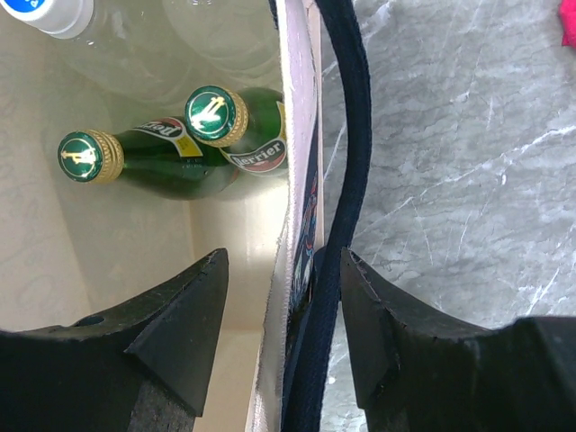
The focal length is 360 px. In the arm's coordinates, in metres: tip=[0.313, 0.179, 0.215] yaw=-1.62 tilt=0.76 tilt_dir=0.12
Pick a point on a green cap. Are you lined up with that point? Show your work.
Green cap: at (217, 112)
Spot straight below the gripper: (324, 207)
Gap right in the image ≈ -0.033 m
Gap up in the image ≈ 0.062 m
Image right, in the arm's axes = (cos(yaw), sin(yaw)) = (cos(-1.62), sin(-1.62)) = (-0.049, -0.999)
Image up, in the arm's axes = (-sin(yaw), cos(yaw)) = (0.999, -0.049)
Move = gap right × image right + gap up × image up = -0.033 × (-0.049, -0.999) + 0.062 × (0.999, -0.049) = (0.064, 0.030) m
Target = tip + move = (0.313, 0.179) + (0.064, 0.030) = (0.377, 0.209) m
Distance to move = √(0.064² + 0.030²) = 0.071 m
Lined up (within 0.02 m)? 0.071 ≥ 0.02, so no
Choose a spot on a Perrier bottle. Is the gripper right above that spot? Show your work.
Perrier bottle: at (155, 155)
Spot straight below the gripper: (324, 207)
Gap right in the image ≈ -0.092 m
Gap up in the image ≈ 0.046 m
Image right, in the arm's axes = (cos(yaw), sin(yaw)) = (cos(-1.62), sin(-1.62)) = (-0.049, -0.999)
Image up, in the arm's axes = (-sin(yaw), cos(yaw)) = (0.999, -0.049)
Move = gap right × image right + gap up × image up = -0.092 × (-0.049, -0.999) + 0.046 × (0.999, -0.049) = (0.050, 0.090) m
Target = tip + move = (0.313, 0.179) + (0.050, 0.090) = (0.363, 0.269) m
Distance to move = √(0.050² + 0.090²) = 0.103 m
Lined up (within 0.02 m)? 0.103 ≥ 0.02, so no
